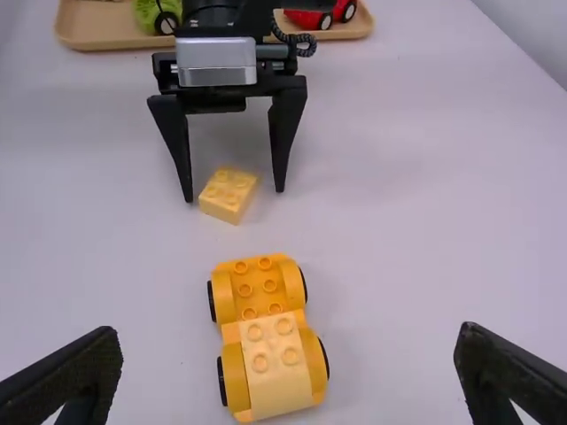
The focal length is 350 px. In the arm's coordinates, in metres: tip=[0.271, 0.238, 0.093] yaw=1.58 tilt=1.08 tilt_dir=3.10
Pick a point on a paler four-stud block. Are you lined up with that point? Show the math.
Paler four-stud block: at (275, 385)
Spot straight below the gripper: (268, 400)
Gap right in the image ≈ 0.003 m
Gap up in the image ≈ 0.006 m
Image right, in the arm's axes = (cos(yaw), sin(yaw)) = (cos(1.58), sin(1.58)) = (-0.009, 1.000)
Image up, in the arm's axes = (-sin(yaw), cos(yaw)) = (-1.000, -0.009)
Move = gap right × image right + gap up × image up = 0.003 × (-0.009, 1.000) + 0.006 × (-1.000, -0.009) = (-0.006, 0.003) m
Goal = tip + move = (0.271, 0.238) + (-0.006, 0.003) = (0.265, 0.241) m
Distance to move = √((-0.006)² + 0.003²) = 0.007 m
Lined up (within 0.02 m)? 0.007 < 0.02, so yes
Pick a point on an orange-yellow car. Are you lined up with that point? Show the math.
Orange-yellow car: at (260, 289)
Spot straight below the gripper: (268, 400)
Gap right in the image ≈ -0.006 m
Gap up in the image ≈ 0.065 m
Image right, in the arm's axes = (cos(yaw), sin(yaw)) = (cos(1.58), sin(1.58)) = (-0.009, 1.000)
Image up, in the arm's axes = (-sin(yaw), cos(yaw)) = (-1.000, -0.009)
Move = gap right × image right + gap up × image up = -0.006 × (-0.009, 1.000) + 0.065 × (-1.000, -0.009) = (-0.065, -0.007) m
Goal = tip + move = (0.271, 0.238) + (-0.065, -0.007) = (0.206, 0.231) m
Distance to move = √((-0.065)² + (-0.007)²) = 0.065 m
Lined up (within 0.02 m)? 0.065 ≥ 0.02, so no
